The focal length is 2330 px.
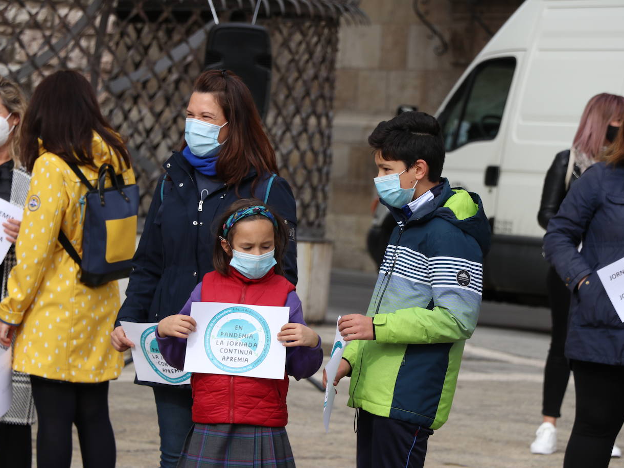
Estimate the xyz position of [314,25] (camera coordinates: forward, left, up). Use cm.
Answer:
(1823, -2, 163)

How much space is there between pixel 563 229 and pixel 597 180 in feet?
0.75

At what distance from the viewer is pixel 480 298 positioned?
22.5 ft

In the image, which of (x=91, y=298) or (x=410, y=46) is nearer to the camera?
(x=91, y=298)

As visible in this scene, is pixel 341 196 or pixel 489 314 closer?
pixel 489 314

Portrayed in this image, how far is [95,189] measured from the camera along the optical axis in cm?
825

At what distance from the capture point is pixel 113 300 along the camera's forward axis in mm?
8544

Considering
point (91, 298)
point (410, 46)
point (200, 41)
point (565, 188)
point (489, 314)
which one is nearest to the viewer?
point (91, 298)

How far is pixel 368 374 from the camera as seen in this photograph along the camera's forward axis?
6.93 meters

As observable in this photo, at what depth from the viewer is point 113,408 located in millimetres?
12554

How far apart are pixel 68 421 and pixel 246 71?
624cm

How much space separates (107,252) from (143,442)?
2.97m

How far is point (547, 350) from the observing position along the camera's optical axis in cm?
1875

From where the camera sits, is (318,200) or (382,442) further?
(318,200)

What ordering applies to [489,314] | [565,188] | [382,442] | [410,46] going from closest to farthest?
1. [382,442]
2. [565,188]
3. [489,314]
4. [410,46]

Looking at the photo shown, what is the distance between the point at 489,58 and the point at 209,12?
140 inches

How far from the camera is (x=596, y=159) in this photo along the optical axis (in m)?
11.0

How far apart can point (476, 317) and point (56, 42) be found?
35.2 ft

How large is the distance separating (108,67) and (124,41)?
0.64 metres

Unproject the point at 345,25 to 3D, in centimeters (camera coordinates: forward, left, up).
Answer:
(3154, -45, 283)

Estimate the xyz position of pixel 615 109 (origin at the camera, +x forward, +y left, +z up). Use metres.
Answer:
(11.08, -1.45, 0.60)

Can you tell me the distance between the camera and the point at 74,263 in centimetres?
819

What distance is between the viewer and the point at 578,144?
11.1m
